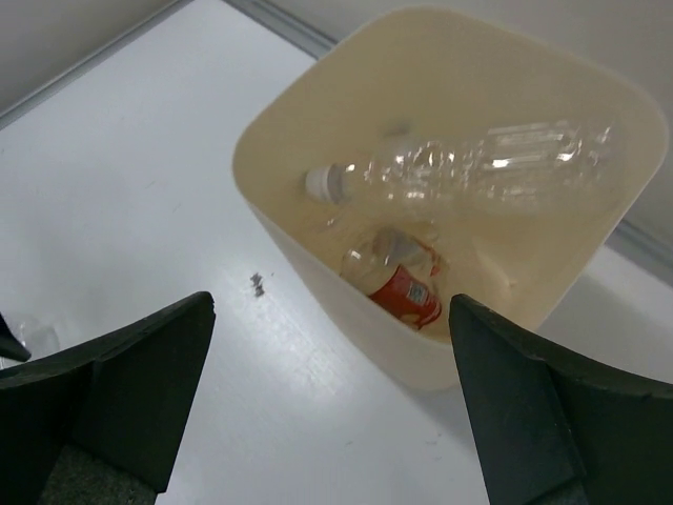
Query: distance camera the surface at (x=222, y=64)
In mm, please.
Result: 684 mm
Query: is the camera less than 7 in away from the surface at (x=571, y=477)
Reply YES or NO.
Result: YES
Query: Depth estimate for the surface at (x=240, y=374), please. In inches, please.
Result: 18 in
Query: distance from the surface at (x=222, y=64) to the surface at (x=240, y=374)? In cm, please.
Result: 51 cm
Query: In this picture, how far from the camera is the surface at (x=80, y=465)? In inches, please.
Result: 3 in
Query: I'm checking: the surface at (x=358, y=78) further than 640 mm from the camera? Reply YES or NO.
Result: NO
